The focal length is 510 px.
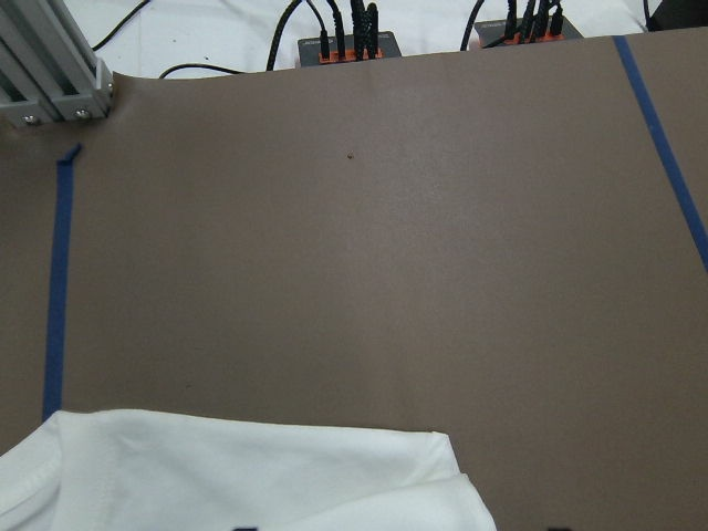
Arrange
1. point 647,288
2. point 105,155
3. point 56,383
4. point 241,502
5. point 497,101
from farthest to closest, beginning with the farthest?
point 497,101
point 105,155
point 647,288
point 56,383
point 241,502

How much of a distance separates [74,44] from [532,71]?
1.006ft

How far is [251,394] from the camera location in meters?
0.29

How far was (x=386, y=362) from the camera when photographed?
294 mm

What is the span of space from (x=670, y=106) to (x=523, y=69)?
10.8cm

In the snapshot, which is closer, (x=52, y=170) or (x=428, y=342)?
(x=428, y=342)

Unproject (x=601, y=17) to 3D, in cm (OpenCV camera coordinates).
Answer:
(25.8, -25.9, 53.5)

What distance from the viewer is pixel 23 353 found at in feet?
0.95

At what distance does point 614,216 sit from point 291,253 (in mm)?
210

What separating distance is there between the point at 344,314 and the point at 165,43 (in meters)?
0.37

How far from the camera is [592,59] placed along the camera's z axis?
0.38 m

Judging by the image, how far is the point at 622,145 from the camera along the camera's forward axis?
1.158ft

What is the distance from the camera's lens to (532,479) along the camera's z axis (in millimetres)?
273

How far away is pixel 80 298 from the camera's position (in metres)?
0.30

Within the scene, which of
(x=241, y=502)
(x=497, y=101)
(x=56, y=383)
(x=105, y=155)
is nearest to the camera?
(x=241, y=502)

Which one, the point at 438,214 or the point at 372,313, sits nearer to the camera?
the point at 372,313

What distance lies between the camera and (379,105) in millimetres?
360

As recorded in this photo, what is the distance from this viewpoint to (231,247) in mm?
318

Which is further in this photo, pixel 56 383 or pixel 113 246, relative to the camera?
pixel 113 246

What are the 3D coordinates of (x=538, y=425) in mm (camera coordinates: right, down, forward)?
(101, 90, 283)

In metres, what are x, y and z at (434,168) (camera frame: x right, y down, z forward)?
(0.053, -0.064, 0.343)

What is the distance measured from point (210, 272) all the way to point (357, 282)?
90mm

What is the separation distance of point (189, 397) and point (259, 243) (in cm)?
9.9
